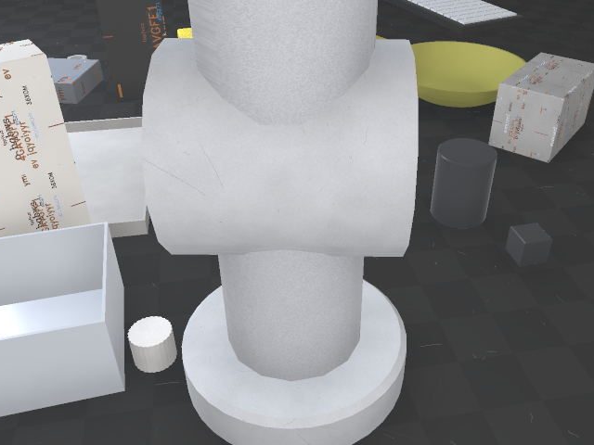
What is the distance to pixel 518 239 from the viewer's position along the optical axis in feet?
1.56

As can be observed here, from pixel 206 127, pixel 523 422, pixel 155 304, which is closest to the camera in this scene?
pixel 206 127

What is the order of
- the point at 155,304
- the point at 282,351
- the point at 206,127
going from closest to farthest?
the point at 206,127 → the point at 282,351 → the point at 155,304

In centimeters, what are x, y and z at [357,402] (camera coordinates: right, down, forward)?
(3.4, 10.1, 33.3)

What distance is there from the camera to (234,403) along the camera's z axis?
1.099 ft

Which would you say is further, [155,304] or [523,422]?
[155,304]

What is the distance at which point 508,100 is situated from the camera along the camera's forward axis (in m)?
0.61

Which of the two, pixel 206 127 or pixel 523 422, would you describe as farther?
pixel 523 422

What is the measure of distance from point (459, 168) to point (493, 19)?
60.0 cm

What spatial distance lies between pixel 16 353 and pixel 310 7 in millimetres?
260

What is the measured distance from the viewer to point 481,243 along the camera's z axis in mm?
506

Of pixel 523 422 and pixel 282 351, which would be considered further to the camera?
pixel 523 422

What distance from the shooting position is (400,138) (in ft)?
0.82

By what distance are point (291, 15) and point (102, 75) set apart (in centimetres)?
65.9

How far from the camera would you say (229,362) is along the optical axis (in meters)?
0.36

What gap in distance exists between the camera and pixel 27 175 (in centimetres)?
42.6

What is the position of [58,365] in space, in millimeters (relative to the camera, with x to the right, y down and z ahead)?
(-141, 85, 364)

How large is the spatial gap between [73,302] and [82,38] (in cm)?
65.0

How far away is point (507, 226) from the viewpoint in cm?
52.5

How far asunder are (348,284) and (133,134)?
0.44 metres

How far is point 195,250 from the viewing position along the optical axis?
29.8 centimetres

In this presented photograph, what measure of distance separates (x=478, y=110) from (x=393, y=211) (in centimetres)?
51.4

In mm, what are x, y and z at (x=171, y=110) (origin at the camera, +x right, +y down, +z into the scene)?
(-53, -47, 258)
